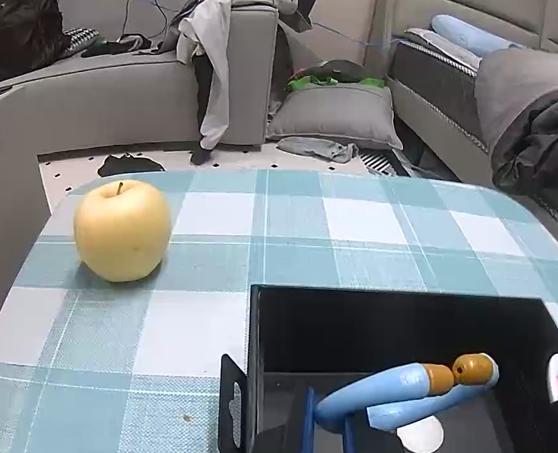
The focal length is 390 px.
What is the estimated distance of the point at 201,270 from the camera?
0.301m

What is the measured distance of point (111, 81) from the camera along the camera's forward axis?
1.124m

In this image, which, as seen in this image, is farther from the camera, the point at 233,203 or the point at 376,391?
the point at 233,203

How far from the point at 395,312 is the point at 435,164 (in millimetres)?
1223

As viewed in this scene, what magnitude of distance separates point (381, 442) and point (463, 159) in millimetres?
1129

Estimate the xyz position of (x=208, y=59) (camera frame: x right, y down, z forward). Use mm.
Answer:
(-222, -519, 1098)

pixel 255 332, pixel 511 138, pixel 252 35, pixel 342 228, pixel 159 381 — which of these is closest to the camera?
pixel 255 332

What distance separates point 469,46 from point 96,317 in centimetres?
155.3

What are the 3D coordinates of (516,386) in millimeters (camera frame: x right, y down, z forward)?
(148, 95, 193)

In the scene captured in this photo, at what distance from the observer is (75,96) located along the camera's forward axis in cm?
113.4

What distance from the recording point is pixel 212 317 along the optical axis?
10.23 inches

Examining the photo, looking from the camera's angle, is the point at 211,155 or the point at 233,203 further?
the point at 211,155

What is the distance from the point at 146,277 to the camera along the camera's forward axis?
0.290 metres

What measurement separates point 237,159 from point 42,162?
30.20 inches

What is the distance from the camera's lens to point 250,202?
15.40 inches

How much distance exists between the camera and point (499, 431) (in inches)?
7.38

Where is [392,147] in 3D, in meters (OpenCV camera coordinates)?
(0.402, -0.300, 1.351)

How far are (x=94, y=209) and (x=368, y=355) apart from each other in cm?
20.4

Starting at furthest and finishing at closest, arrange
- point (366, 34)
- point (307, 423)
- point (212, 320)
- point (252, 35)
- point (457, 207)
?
point (366, 34), point (252, 35), point (457, 207), point (212, 320), point (307, 423)

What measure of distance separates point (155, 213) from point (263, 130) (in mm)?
1121

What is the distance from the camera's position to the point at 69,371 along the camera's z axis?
0.697 ft

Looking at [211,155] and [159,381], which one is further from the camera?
[211,155]

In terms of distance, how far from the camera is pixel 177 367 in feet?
0.730
